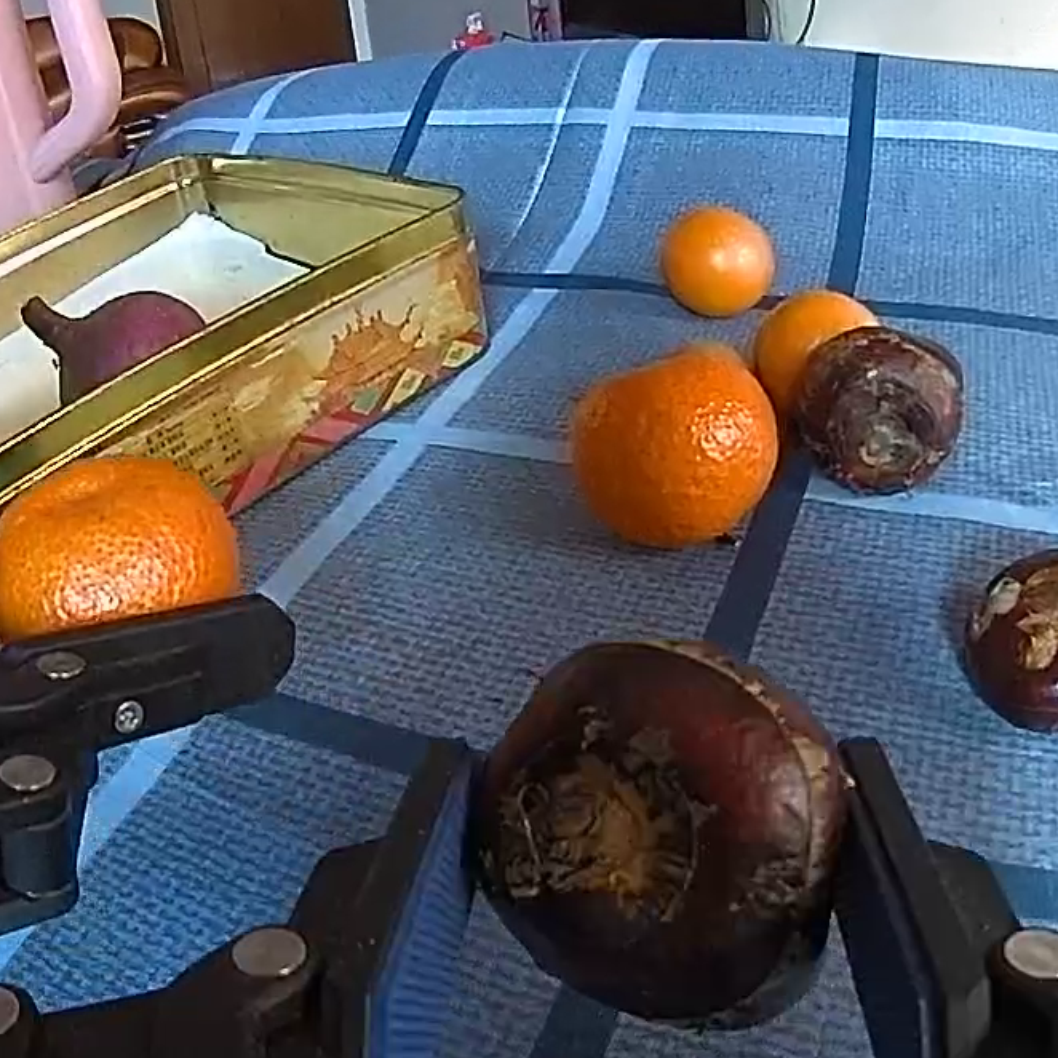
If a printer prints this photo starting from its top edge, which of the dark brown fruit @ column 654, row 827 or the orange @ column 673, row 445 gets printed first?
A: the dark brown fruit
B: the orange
B
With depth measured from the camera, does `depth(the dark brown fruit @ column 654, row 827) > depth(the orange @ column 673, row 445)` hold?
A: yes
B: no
B
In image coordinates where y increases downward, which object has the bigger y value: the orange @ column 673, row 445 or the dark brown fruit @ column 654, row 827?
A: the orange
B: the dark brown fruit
B
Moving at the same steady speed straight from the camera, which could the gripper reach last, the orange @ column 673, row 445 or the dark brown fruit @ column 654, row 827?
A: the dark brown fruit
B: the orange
B
